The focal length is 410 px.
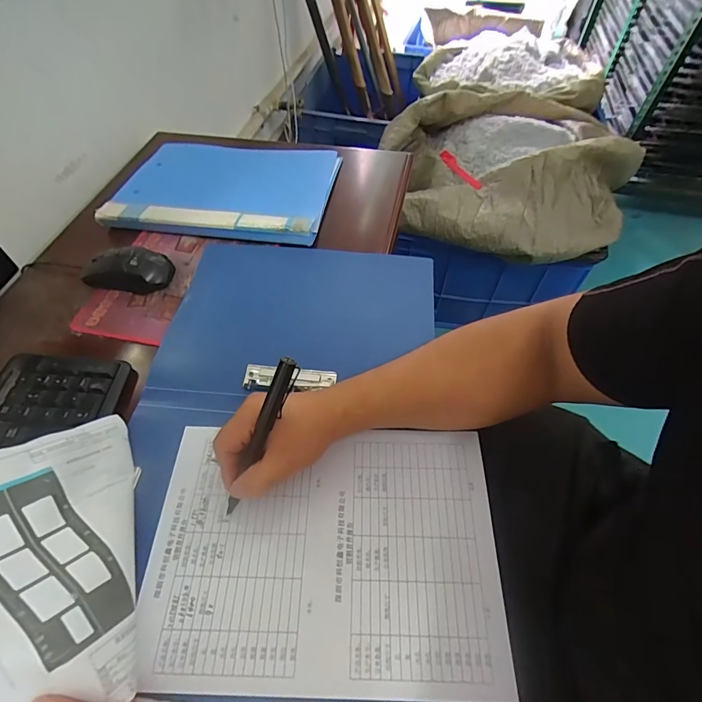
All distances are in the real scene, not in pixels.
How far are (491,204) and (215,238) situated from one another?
65.0 cm

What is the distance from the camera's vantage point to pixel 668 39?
133.1cm

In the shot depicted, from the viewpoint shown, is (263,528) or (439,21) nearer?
(263,528)

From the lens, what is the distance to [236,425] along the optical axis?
347 millimetres

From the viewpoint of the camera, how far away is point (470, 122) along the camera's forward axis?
1.011 meters

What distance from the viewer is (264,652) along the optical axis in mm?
316

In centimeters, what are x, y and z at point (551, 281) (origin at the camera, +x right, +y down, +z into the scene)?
(52.6, -18.2, 108.3)

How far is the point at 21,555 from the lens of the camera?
293 millimetres

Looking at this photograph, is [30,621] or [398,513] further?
[398,513]

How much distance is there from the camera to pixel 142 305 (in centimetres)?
52.3

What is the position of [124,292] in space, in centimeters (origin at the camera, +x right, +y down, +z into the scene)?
(-29.1, -7.6, 53.3)

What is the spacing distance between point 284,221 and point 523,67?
1.116 meters

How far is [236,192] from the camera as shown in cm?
75.7

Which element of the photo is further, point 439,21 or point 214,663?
point 439,21

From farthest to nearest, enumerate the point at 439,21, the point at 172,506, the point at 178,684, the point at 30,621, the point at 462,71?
1. the point at 439,21
2. the point at 462,71
3. the point at 172,506
4. the point at 178,684
5. the point at 30,621

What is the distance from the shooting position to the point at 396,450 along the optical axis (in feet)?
1.329

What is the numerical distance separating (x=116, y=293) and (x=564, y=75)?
4.583 ft

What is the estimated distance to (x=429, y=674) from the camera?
309 mm

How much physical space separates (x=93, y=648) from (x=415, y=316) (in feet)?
1.508

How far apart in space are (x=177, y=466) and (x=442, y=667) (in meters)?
0.283

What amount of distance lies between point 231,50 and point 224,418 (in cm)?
104.7

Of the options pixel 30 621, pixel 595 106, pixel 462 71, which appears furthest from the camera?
pixel 462 71

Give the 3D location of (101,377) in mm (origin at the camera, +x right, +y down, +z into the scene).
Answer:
(-266, 28, 441)
